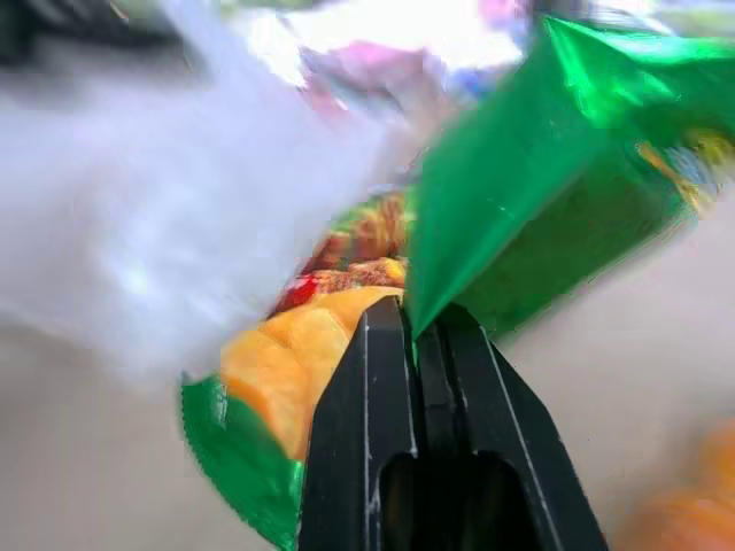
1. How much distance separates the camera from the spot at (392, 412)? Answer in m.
0.059 meters
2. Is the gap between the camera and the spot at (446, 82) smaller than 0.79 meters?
yes
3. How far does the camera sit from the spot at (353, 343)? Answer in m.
0.071 meters
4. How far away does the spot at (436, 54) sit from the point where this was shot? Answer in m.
0.361 meters
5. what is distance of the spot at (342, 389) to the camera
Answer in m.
0.065 meters
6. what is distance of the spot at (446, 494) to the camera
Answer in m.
0.059 meters
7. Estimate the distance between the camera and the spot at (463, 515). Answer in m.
0.059 meters
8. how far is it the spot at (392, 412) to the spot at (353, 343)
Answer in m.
0.015 meters
